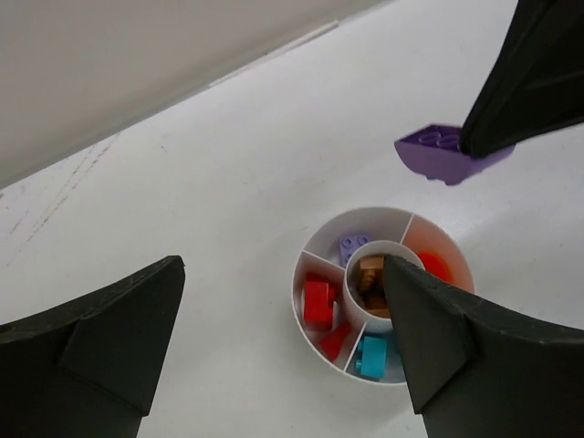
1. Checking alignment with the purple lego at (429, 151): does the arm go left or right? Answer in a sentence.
For the purple lego at (429, 151), it's right.
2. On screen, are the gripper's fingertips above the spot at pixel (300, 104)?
No.
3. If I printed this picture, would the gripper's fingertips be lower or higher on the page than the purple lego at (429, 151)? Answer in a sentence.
The gripper's fingertips are lower in the picture.
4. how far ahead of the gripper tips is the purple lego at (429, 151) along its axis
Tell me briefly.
3.0 inches ahead.
